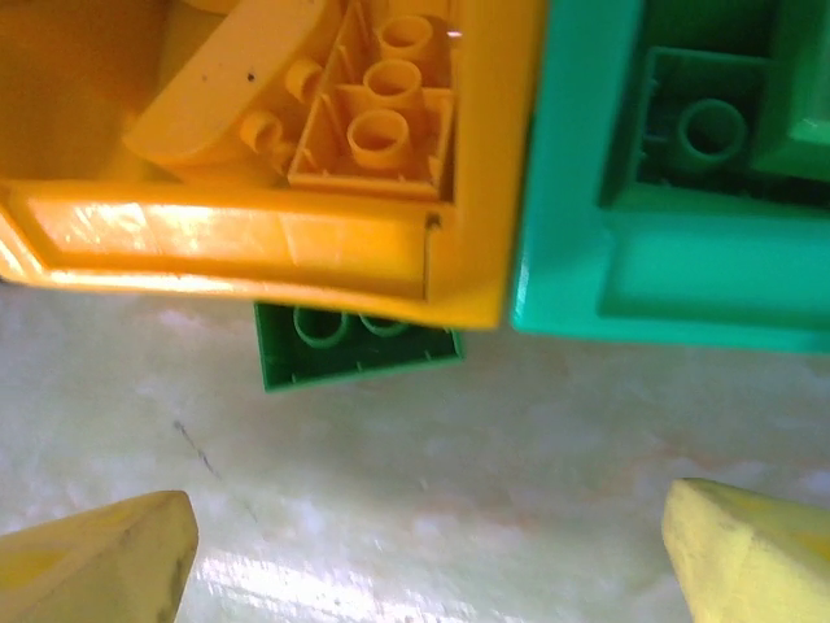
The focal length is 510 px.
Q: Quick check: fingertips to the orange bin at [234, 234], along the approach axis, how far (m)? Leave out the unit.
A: 0.028
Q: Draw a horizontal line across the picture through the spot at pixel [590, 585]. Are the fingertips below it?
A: no
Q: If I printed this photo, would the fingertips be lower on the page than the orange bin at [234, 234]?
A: yes
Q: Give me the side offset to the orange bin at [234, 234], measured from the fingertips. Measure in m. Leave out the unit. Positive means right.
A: -0.038
